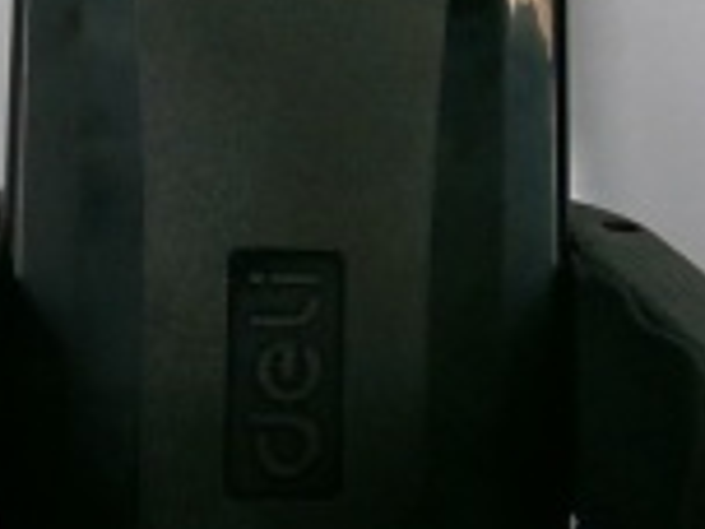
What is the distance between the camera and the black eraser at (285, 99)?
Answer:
8cm.
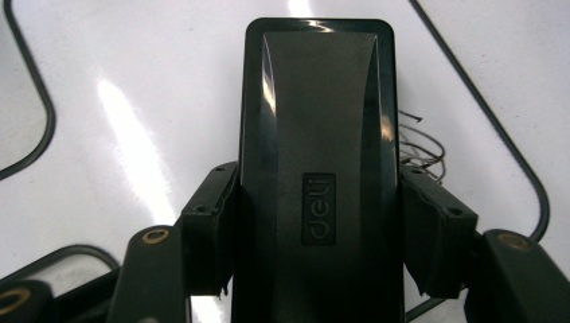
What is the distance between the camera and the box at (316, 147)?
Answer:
8cm.
